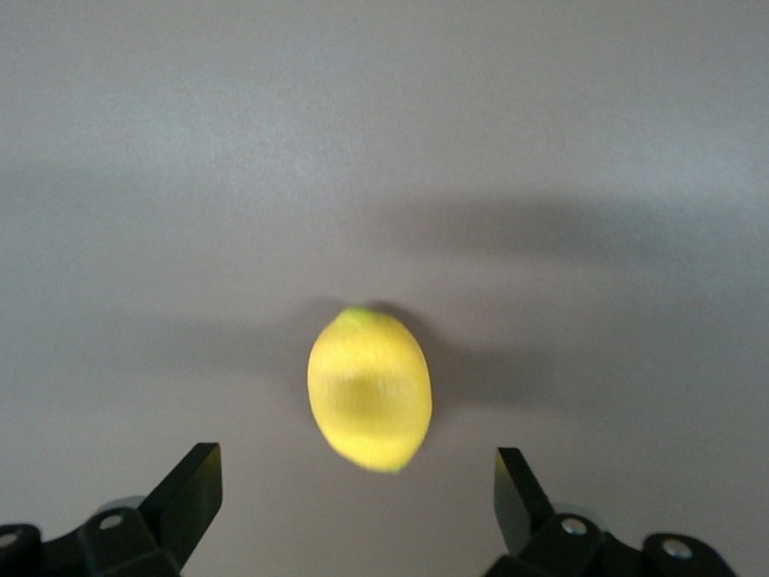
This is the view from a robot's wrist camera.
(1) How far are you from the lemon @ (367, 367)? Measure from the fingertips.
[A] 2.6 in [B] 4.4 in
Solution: [A] 2.6 in
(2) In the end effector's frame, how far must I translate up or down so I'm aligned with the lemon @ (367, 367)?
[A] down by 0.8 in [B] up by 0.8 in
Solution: [B] up by 0.8 in
